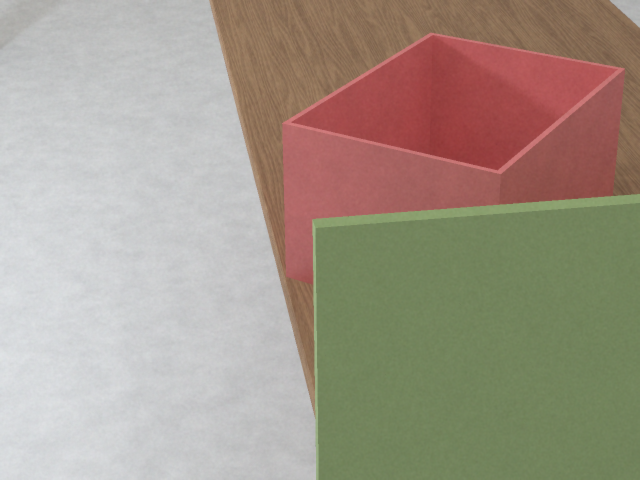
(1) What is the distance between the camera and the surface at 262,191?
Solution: about 2.0 metres
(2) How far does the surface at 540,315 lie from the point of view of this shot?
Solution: about 1.4 metres
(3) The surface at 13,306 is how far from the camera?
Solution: about 3.1 metres
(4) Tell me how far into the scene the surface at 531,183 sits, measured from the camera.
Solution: about 1.7 metres
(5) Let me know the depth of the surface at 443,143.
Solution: about 2.1 metres
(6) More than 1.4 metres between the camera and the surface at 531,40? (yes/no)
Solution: yes
